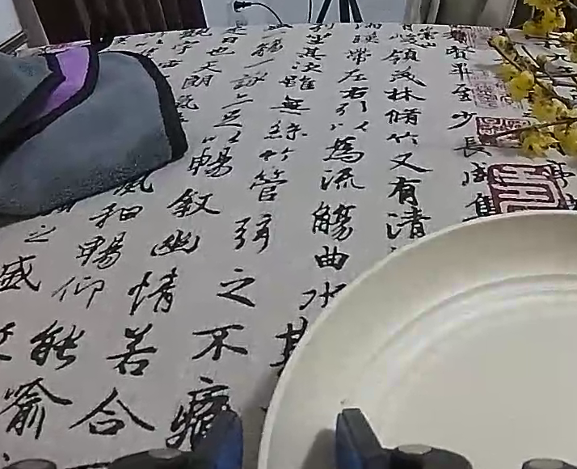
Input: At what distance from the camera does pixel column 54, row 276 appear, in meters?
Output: That's 0.251 m.
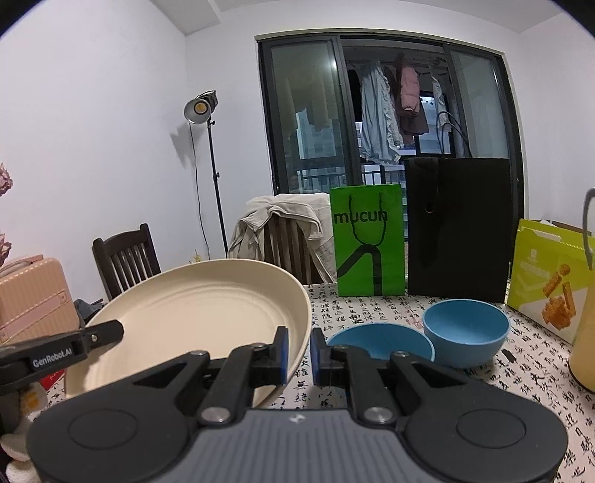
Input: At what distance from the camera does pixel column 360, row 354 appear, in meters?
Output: That's 0.091 m.
